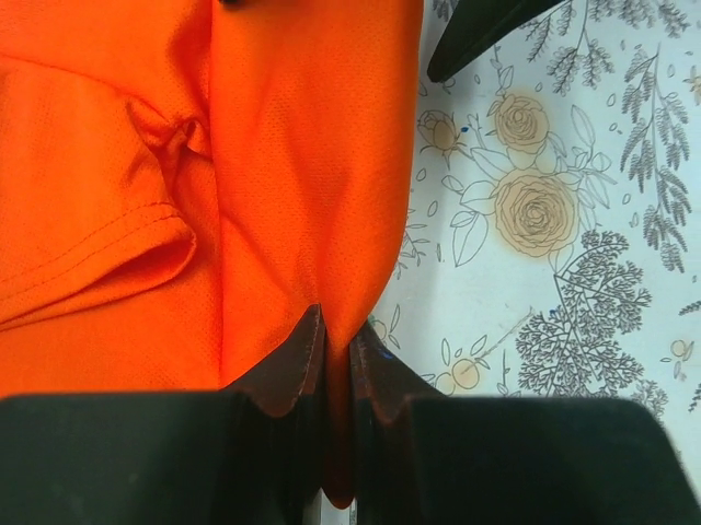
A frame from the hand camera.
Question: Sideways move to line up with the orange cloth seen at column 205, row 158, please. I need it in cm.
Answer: 5.0 cm to the left

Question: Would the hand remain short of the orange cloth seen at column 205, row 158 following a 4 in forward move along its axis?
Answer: no

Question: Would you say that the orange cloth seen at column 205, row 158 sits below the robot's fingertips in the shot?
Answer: no

